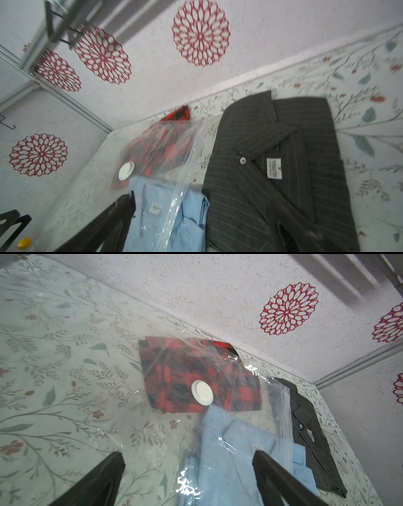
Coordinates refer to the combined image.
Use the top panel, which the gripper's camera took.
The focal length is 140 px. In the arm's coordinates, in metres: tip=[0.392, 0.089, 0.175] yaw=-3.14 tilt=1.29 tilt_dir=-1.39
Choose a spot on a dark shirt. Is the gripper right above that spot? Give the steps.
Dark shirt: pixel (272, 152)
Spot straight below the gripper: (263, 239)
Gap right in the picture ≈ 0.051 m
Gap up in the picture ≈ 0.116 m
Picture right, in the arm's axes = (cos(yaw), sin(yaw)) = (cos(-3.14), sin(-3.14)) = (-1.000, -0.002)
Picture up, in the arm's axes = (-sin(yaw), cos(yaw)) = (0.002, -1.000)
Move = gap right × picture right + gap up × picture up = 0.051 × (-1.000, -0.002) + 0.116 × (0.002, -1.000) = (-0.051, -0.116) m
New position = tip + move = (0.392, 0.089) + (-0.051, -0.116) = (0.341, -0.027) m
Length of the move = √((-0.051)² + (-0.116)²) = 0.127 m
Lined up (within 0.02 m)? 0.127 ≥ 0.02, so no
